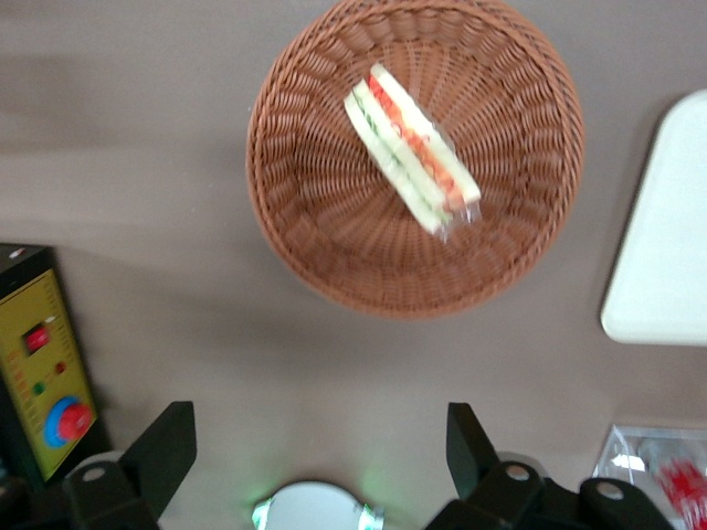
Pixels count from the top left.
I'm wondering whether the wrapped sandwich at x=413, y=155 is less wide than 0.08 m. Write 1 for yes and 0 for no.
1

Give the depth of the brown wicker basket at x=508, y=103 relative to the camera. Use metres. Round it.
about 0.38 m

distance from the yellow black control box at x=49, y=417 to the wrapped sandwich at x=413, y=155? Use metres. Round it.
about 0.50 m

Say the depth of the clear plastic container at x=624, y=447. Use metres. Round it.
about 0.56 m

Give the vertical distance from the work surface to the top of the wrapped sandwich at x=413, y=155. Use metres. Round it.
about 0.13 m

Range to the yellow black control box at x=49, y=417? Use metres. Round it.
about 0.49 m

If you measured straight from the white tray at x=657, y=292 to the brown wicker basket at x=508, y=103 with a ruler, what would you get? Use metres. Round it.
about 0.28 m

